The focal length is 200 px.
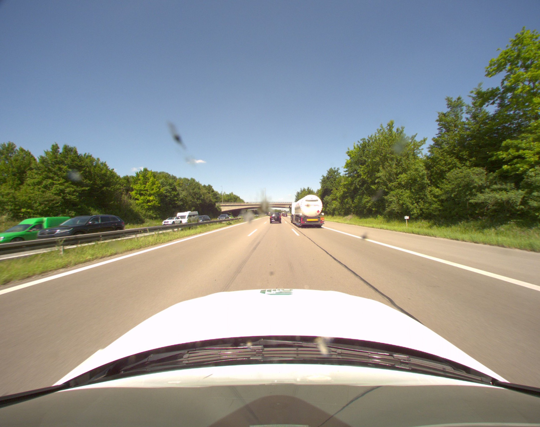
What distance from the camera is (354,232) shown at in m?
15.6

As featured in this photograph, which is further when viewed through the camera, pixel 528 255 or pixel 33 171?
pixel 33 171

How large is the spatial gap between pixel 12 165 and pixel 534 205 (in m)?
55.3

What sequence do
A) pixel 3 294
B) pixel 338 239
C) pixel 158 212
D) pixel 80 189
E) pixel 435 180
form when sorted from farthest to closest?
pixel 158 212 → pixel 80 189 → pixel 435 180 → pixel 338 239 → pixel 3 294

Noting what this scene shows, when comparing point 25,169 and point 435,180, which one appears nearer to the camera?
point 435,180

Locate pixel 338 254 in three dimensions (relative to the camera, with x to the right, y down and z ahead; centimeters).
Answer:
(237, 152, 740)

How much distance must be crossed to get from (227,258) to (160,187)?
55.8m

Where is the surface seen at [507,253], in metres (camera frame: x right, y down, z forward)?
(8.39, 1.45, 7.25)

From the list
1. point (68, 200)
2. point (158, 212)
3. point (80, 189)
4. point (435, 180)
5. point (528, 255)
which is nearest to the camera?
point (528, 255)

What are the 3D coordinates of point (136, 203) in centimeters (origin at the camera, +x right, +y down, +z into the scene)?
(-3160, -204, 4656)

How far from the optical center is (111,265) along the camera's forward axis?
248 inches

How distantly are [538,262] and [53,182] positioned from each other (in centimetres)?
4643

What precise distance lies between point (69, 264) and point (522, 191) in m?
21.1

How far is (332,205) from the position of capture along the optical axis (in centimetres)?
4977

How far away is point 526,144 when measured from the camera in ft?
37.5

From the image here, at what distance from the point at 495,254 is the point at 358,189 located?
34.9 m

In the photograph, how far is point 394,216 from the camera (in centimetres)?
2433

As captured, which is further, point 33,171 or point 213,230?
point 33,171

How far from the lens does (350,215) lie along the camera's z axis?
37133 millimetres

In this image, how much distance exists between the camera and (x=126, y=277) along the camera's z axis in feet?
16.2

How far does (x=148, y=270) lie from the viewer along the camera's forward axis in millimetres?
5601

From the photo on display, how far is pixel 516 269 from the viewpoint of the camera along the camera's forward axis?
17.2 ft

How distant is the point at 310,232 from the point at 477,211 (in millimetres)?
11754
